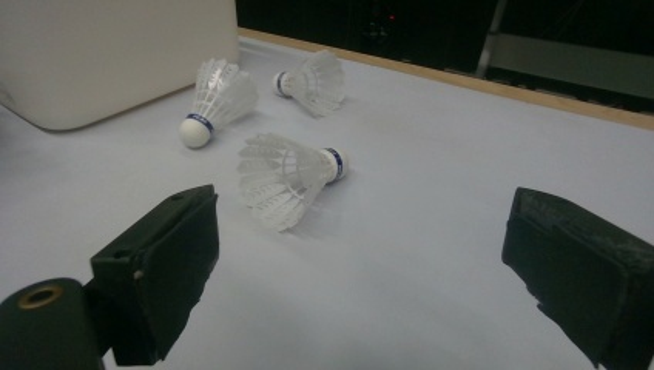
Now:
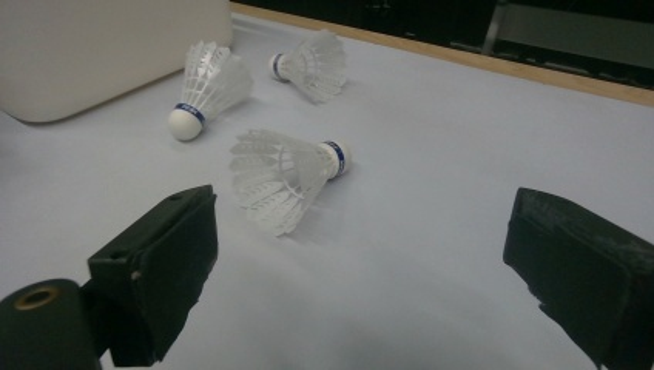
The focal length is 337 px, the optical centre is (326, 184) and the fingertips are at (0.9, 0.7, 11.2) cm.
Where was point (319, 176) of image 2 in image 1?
[319, 179]
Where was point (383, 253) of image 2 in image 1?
[378, 249]
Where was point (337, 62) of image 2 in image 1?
[336, 80]
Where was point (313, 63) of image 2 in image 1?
[314, 81]
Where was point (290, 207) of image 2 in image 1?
[292, 207]
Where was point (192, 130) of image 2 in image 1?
[201, 138]
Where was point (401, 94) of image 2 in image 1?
[396, 110]
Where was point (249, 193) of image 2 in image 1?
[254, 194]
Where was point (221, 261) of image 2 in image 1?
[222, 260]
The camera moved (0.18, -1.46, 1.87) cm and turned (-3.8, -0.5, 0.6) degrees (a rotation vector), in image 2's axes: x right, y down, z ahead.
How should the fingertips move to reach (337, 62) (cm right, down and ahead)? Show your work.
In image 1: (336, 80)
Lens distortion: small
Corrected for the turn = (336, 80) rotated by (3.8, 0.5, -0.6) degrees = (338, 55)
Shift in y = 55 - 62 = -7 px, too small to triangulate
Depth by eye ≈ 32.6 cm
Right of the camera = (x - centre x) * depth / focal length = (337 - 326) * 32.6 / 337 = 1.1 cm
Down from the camera = (y - centre y) * depth / focal length = (62 - 184) * 32.6 / 337 = -11.8 cm
Offset = (right, down, depth) - fingertips = (1.1, -11.8, 32.6) - (0.9, 0.7, 11.2) = (0.2, -12.5, 21.4) cm
Would the fingertips close on that exact spot? no
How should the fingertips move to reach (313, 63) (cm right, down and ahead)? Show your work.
In image 1: (314, 81)
Lens distortion: small
Corrected for the turn = (314, 81) rotated by (3.8, 0.5, -0.6) degrees = (315, 56)
Shift in y = 56 - 63 = -7 px, too small to triangulate
Depth by eye ≈ 31.5 cm
Right of the camera = (x - centre x) * depth / focal length = (313 - 326) * 31.5 / 337 = -1.2 cm
Down from the camera = (y - centre y) * depth / focal length = (63 - 184) * 31.5 / 337 = -11.3 cm
Offset = (right, down, depth) - fingertips = (-1.2, -11.3, 31.5) - (0.9, 0.7, 11.2) = (-2.1, -12.0, 20.3) cm
Would the fingertips close on that exact spot? no
